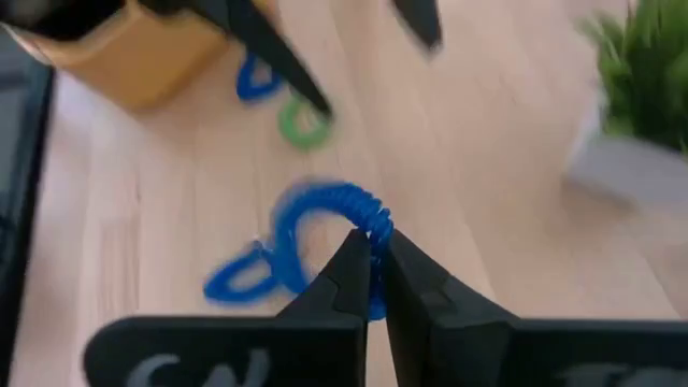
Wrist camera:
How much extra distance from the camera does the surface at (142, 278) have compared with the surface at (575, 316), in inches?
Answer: 1.9
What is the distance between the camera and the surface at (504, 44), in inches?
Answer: 11.2
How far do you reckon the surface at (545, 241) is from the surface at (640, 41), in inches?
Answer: 4.7
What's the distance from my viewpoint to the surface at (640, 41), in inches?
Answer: 6.1
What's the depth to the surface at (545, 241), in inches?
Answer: 8.7
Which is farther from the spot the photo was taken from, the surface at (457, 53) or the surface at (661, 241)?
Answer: surface at (457, 53)
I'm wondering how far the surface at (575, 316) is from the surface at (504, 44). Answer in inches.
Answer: 8.3
